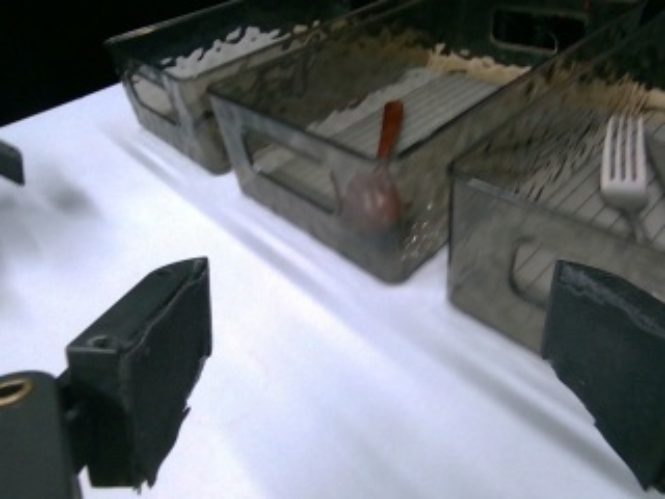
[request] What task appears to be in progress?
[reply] Sorting utensils into bins, apparently
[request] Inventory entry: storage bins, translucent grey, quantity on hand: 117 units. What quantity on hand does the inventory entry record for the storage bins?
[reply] The inventory entry records 117 units on hand.
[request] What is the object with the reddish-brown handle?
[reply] A spoon
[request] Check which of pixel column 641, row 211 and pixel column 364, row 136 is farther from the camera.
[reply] pixel column 364, row 136
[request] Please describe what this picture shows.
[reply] Two dark gripper fingers are positioned above a white surface, facing a row of translucent grey bins, one of which holds a reddish-brown spoon and another a fork.
